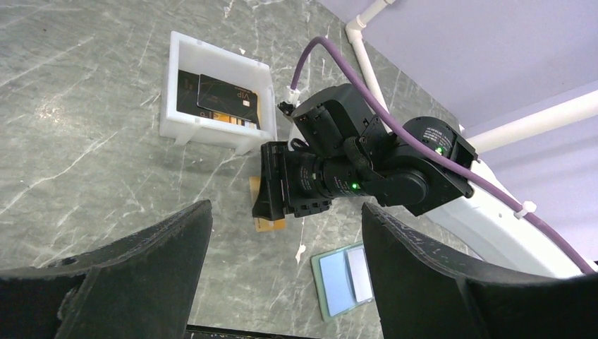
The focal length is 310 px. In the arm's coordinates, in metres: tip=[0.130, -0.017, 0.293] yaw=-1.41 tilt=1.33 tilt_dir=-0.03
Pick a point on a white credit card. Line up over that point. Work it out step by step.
White credit card: pixel (355, 254)
Going straight down, the gripper lands at: (145, 254)
Error right in the image ≈ 0.343 m
Error up in the image ≈ 0.025 m
Image right, in the arm's axes = (cos(yaw), sin(yaw)) = (cos(-1.41), sin(-1.41)) = (0.160, -0.987)
Image up, in the arm's axes = (-sin(yaw), cos(yaw)) = (0.987, 0.160)
Move = error right * image right + error up * image up = 0.343 * (0.160, -0.987) + 0.025 * (0.987, 0.160) = (0.080, -0.335) m
New position = tip + move = (0.130, -0.017) + (0.080, -0.335) = (0.210, -0.352) m
Length of the move = sqrt(0.080^2 + (-0.335)^2) = 0.344 m
Lined up already (within 0.02 m)? 0.344 >= 0.02, so no
